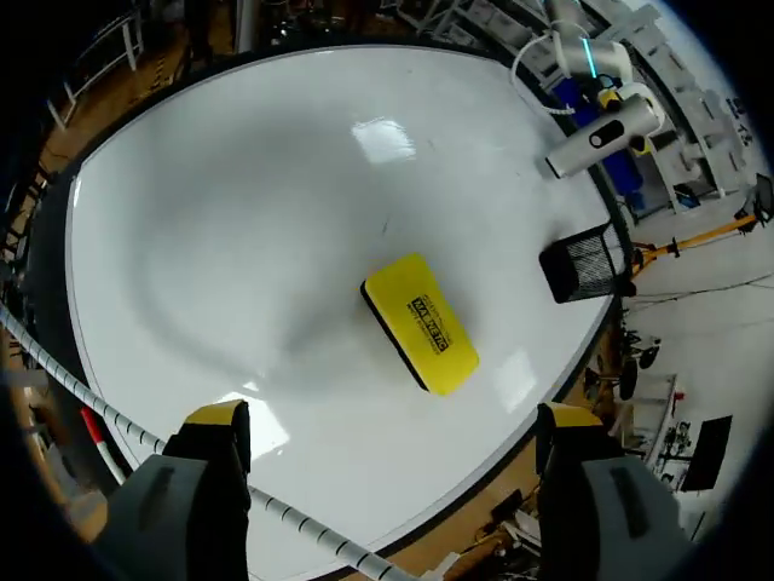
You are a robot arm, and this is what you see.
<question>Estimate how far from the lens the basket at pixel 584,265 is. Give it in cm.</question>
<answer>The camera is 23.1 cm from the basket at pixel 584,265.</answer>
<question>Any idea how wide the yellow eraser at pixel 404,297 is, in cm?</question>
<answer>5.3 cm or so.</answer>
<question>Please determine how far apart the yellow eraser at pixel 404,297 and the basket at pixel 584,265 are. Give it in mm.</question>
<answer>roughly 218 mm</answer>
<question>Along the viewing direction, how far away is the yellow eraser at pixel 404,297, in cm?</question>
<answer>Estimated at 19.0 cm.</answer>
